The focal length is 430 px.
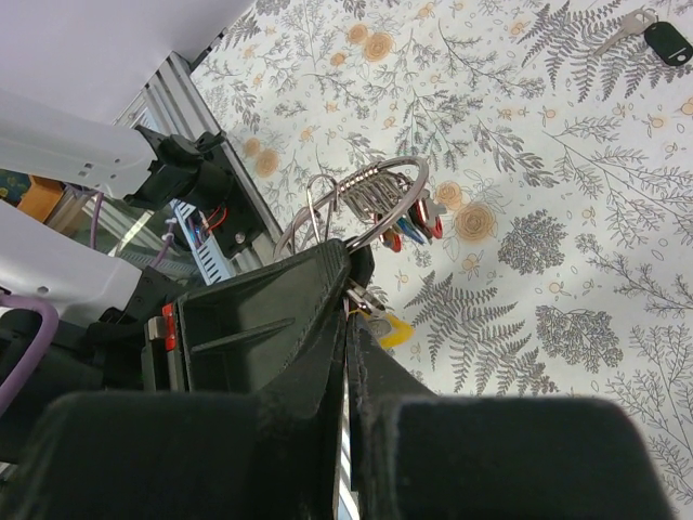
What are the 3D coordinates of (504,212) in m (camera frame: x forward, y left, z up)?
(0.412, -0.150, 0.051)

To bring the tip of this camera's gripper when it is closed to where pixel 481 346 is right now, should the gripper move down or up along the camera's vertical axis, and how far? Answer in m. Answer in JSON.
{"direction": "down", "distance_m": 0.058}

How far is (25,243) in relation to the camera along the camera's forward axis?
0.817 ft

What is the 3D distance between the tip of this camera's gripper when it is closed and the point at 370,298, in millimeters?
17

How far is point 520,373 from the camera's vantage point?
37.8 centimetres

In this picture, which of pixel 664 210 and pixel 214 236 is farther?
pixel 214 236

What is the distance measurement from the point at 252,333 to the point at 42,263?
166mm

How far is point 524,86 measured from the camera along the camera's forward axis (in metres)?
0.427

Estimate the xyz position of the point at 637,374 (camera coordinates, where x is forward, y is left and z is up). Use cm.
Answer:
(33.9, -23.2, -8.8)

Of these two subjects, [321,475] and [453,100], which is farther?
[453,100]

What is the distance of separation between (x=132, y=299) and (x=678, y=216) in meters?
0.424

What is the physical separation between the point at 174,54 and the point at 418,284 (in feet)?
1.945

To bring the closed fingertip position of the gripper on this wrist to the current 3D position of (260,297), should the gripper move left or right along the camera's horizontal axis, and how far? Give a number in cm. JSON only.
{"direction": "left", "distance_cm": 3.6}

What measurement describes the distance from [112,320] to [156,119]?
0.542 metres

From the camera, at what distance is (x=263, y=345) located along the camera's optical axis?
172 millimetres

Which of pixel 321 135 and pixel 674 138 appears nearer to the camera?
pixel 674 138

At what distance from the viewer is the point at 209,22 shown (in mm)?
707

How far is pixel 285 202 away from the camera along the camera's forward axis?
21.25 inches

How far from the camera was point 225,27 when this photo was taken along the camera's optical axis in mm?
708

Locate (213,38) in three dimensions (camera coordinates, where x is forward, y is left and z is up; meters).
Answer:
(0.730, 0.237, 0.394)

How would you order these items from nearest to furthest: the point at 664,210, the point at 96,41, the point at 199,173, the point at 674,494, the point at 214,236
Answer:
1. the point at 674,494
2. the point at 664,210
3. the point at 199,173
4. the point at 214,236
5. the point at 96,41

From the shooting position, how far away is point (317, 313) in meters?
0.156

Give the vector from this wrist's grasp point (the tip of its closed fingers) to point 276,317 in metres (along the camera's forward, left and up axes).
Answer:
(0.020, 0.029, -0.003)

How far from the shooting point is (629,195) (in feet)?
1.198

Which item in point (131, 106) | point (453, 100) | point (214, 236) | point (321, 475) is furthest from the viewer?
point (131, 106)

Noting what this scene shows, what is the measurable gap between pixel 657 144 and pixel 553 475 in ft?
1.424

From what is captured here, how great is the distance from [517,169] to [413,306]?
16.9 centimetres
